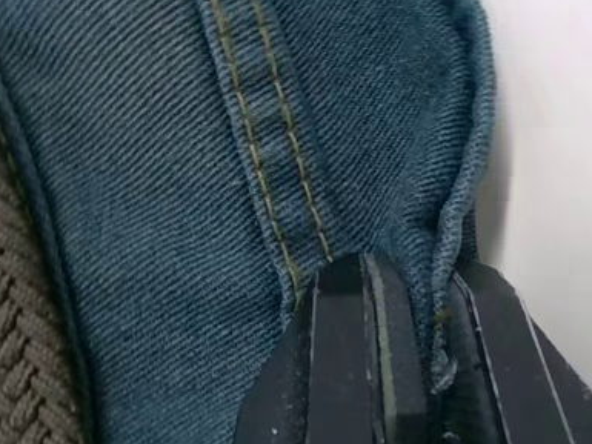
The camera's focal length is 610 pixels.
I'd like the distance from the camera to the surface at column 240, row 212. Measure in cm.
9.7

how far between the surface at column 74, row 312 and the surface at column 240, row 212
Measure in cm.
3.2

am i right that the surface at column 586, row 443 is further from camera than the surface at column 448, row 88
Reply YES or NO.
NO.

Now find how far the surface at column 163, row 229 is from the surface at column 415, row 211. Measure in cm.
4.1

So how far away from us is the surface at column 415, row 211 in this picture? Measure in cm.
8.5

Taking 4.3 cm as the threshold, is the surface at column 163, row 229 beyond it from the camera? Reply YES or NO.
YES.

